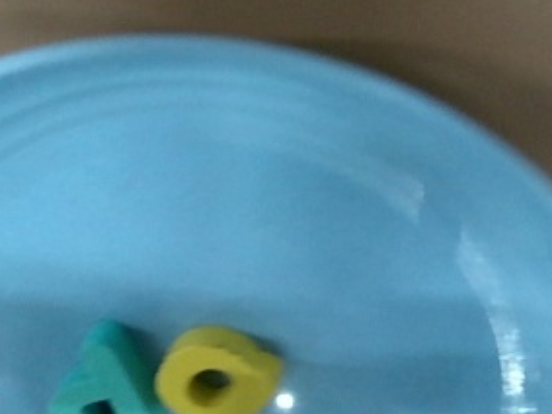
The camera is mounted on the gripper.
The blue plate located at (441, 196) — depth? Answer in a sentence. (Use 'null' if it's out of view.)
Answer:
The blue plate located at (441, 196) appears at a camera distance of 0.152 meters.
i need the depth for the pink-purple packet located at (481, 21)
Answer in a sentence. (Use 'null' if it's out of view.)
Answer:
null
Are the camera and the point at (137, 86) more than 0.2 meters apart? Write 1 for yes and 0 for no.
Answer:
0
